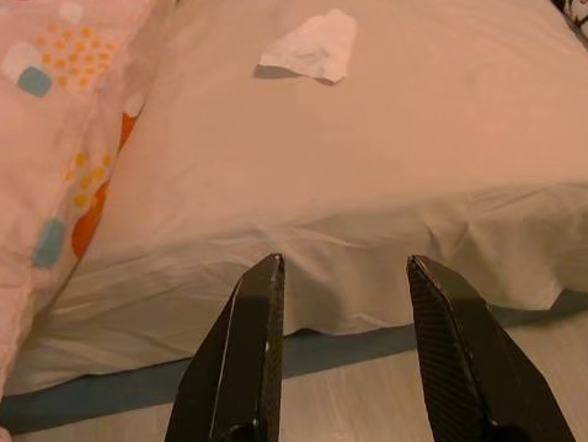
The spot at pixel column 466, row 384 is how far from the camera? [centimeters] 7.4 centimeters
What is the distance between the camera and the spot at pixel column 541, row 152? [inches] 21.4 inches
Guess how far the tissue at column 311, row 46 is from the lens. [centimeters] 55.2 centimeters
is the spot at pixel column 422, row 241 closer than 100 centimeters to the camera yes
